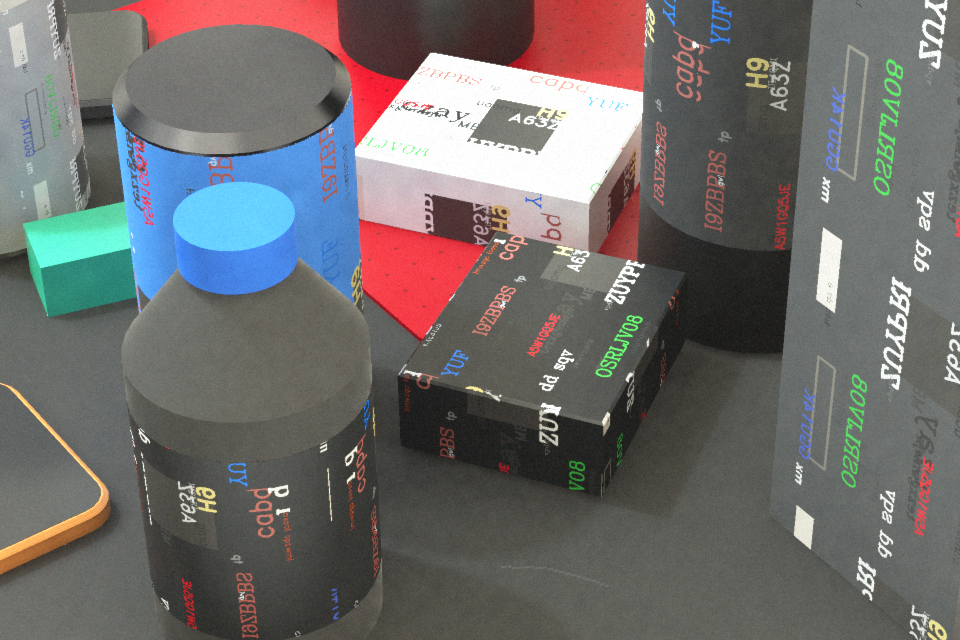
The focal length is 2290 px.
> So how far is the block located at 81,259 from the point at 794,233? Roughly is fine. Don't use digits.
twenty-five centimetres
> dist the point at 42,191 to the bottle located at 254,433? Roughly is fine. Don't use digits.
twenty-three centimetres
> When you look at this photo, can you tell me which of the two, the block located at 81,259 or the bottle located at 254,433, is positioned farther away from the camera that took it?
the block
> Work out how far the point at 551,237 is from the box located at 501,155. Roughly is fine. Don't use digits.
three centimetres
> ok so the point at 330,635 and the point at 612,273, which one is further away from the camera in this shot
the point at 612,273
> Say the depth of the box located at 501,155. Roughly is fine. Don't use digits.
seventy-seven centimetres
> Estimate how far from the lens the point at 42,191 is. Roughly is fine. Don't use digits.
seventy-six centimetres
